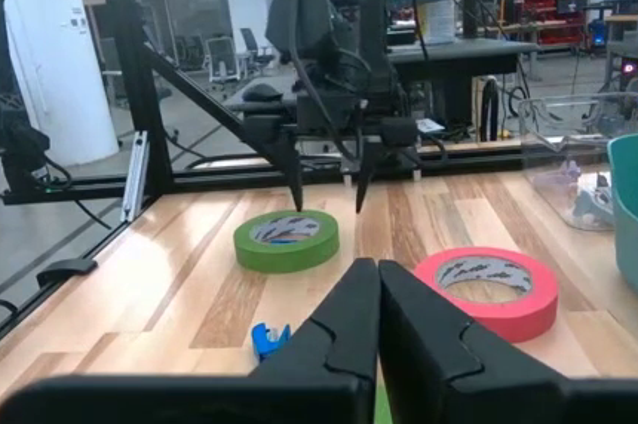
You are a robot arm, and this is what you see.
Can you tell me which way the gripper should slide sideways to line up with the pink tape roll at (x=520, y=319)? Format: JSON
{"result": "right"}
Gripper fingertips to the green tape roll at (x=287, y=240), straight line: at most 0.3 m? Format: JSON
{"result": false}
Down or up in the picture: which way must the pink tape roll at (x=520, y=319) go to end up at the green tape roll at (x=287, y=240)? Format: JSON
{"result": "up"}
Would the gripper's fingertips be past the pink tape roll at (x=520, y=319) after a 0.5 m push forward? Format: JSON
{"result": true}
